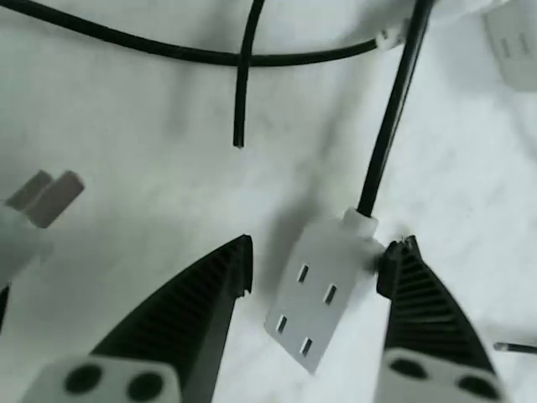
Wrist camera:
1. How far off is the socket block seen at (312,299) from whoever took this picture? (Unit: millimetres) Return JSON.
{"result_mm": 149}
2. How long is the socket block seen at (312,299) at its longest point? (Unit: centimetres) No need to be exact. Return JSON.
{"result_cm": 6}
